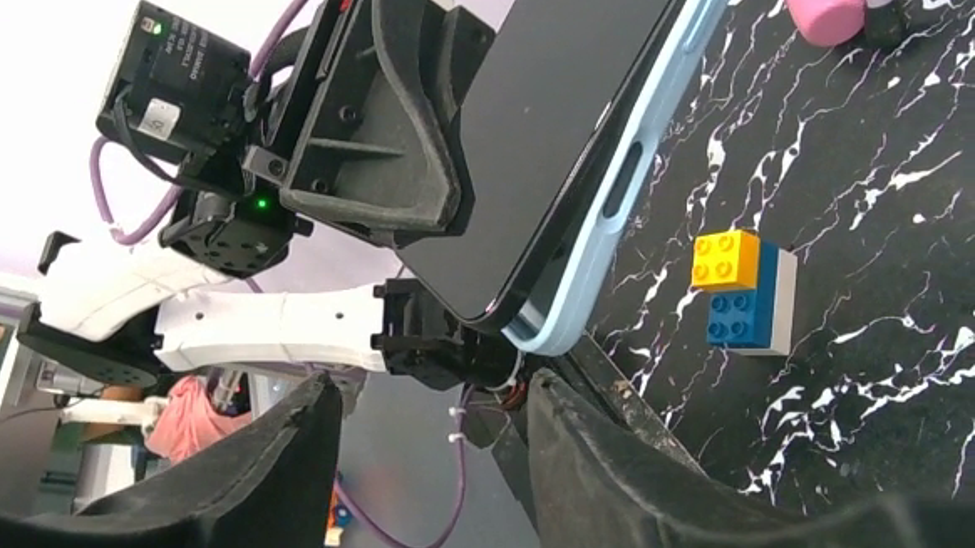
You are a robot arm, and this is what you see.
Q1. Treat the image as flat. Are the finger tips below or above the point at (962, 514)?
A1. above

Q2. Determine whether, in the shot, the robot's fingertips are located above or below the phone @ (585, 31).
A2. below

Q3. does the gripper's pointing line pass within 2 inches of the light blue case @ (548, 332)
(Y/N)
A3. Y

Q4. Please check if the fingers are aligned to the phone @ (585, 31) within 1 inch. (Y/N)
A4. N

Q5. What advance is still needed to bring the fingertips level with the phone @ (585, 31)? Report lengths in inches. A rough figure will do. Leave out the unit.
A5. 3

